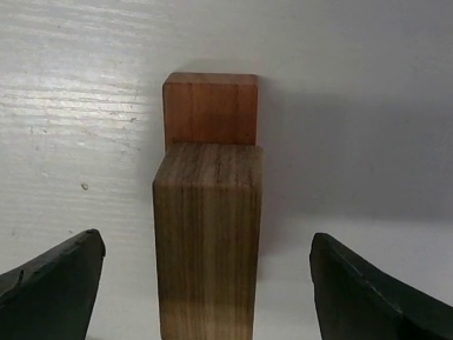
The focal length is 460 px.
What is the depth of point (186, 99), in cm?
14.6
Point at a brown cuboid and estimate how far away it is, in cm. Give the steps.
Position in the image: (207, 182)
Opposite edges: (157, 242), (258, 246)
Apparent size = √((258 − 157)² + (246 − 242)²) = 101 px
Physical size ≈ 2.9 cm
Distance = focal length × physical size / apparent size = 460 × 2.9 / 101 = 13.2 cm
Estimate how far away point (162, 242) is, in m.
0.134
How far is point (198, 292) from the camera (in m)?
0.141
